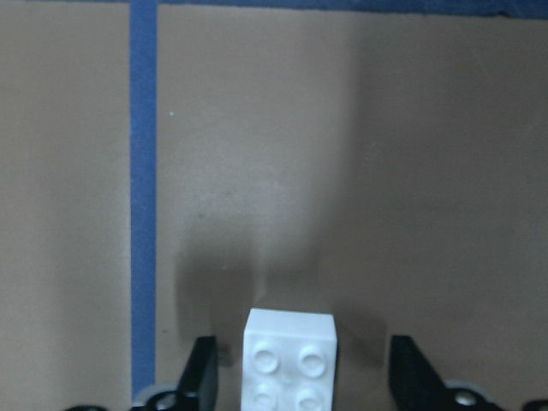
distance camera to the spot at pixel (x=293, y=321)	147 millimetres
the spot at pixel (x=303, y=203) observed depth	148 millimetres
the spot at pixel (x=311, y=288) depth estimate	155 millimetres
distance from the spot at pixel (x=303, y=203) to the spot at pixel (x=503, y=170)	72 millimetres
